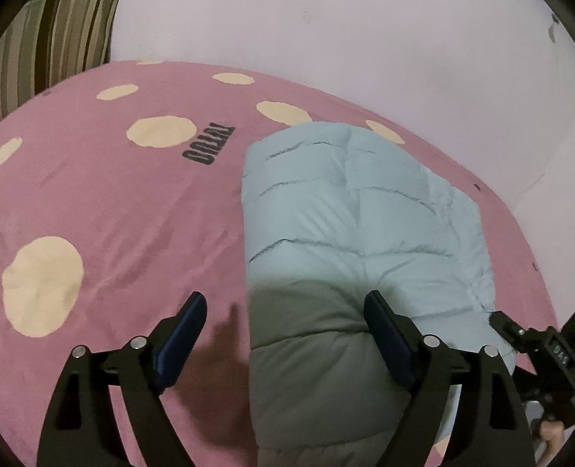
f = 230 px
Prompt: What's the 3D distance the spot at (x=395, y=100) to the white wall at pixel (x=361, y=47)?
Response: The distance is about 18.3 cm.

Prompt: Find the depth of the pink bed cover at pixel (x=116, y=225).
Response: Around 15.7 cm.

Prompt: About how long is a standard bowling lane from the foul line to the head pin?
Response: A standard bowling lane is about 60 feet, or roughly 18 metres, from the foul line to the head pin.

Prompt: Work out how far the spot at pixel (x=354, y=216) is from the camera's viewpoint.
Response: About 14.4 cm.

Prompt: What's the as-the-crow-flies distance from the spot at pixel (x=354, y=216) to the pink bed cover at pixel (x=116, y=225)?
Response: It comes to 18.6 cm.

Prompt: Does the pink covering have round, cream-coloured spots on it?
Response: Yes, it has cream spots.

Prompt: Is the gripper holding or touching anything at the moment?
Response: The gripper's right finger appears to be touching the pale blue-grey fabric.

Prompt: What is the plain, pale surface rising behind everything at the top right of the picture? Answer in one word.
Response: Wall

